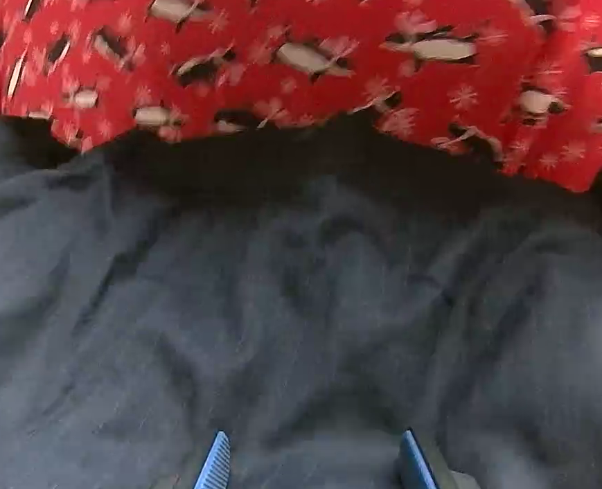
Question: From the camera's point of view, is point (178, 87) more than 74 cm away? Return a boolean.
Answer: False

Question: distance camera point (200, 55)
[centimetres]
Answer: Approximately 28.9 cm

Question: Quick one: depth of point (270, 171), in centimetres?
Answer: Approximately 22.9 cm

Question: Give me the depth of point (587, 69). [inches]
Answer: Approximately 7.9 in

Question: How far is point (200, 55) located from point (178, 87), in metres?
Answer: Approximately 0.035 m

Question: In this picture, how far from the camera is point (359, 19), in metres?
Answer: Approximately 0.240 m

